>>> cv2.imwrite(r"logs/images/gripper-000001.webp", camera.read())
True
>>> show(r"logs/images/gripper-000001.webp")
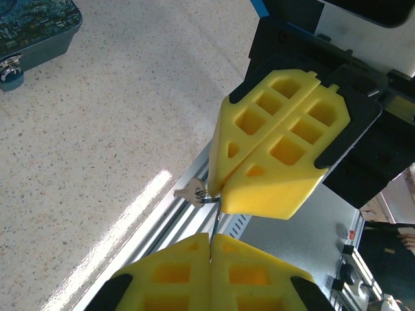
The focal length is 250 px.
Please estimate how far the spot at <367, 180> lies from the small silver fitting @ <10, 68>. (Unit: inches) 12.7
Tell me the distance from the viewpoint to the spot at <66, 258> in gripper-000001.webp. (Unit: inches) 11.9
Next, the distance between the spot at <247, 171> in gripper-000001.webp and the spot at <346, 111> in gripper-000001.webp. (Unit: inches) 1.8
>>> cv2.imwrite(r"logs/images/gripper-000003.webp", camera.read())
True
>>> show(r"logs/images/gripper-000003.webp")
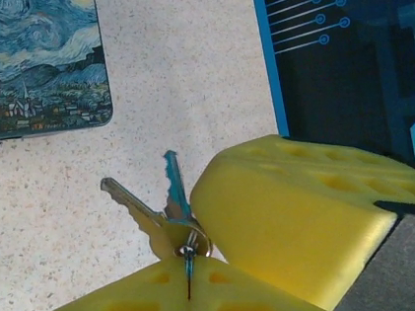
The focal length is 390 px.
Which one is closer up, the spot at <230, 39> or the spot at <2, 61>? spot at <2, 61>
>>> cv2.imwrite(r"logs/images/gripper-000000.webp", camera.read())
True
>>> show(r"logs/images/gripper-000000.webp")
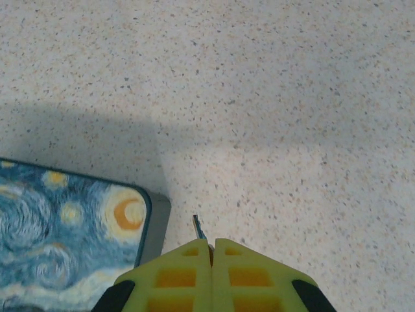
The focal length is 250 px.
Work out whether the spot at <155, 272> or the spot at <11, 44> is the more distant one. spot at <11, 44>
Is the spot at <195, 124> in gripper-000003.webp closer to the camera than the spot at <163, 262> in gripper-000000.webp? no
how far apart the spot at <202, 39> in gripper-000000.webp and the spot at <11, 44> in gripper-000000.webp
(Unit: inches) 8.1
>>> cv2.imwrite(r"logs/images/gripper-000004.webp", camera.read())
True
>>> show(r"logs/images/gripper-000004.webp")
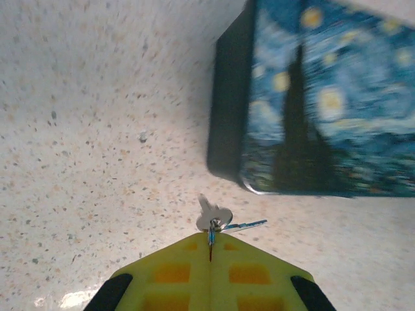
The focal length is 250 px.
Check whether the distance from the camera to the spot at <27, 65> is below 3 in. no
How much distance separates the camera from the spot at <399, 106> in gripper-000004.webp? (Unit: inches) 7.2
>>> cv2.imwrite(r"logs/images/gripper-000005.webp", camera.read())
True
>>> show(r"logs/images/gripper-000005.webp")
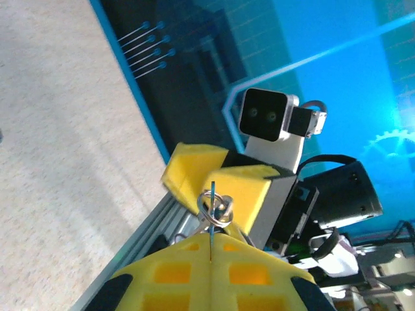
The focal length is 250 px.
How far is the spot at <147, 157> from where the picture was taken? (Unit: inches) 25.6
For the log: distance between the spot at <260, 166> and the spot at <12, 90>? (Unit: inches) 15.7
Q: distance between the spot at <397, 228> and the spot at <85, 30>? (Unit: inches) 37.3
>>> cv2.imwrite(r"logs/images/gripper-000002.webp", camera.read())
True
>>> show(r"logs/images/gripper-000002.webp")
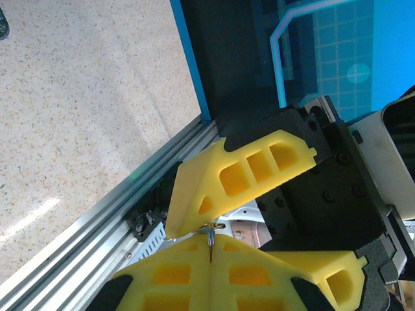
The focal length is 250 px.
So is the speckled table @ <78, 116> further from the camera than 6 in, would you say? yes
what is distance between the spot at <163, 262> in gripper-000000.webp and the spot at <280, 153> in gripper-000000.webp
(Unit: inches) 7.2
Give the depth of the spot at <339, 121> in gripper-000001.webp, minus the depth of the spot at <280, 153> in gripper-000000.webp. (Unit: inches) -5.5
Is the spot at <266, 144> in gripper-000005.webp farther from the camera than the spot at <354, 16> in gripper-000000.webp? no
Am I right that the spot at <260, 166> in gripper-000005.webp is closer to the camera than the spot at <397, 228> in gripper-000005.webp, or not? yes
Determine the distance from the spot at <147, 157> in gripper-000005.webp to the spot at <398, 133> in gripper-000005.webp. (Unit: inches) 24.7
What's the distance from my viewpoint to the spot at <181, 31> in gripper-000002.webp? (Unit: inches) 24.7
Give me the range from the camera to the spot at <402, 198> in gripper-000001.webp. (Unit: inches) 29.0
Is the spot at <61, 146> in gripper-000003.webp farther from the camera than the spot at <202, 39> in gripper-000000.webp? yes
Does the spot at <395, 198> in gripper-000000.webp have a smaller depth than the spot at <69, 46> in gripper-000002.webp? yes
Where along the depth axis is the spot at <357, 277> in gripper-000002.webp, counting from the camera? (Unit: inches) 3.9
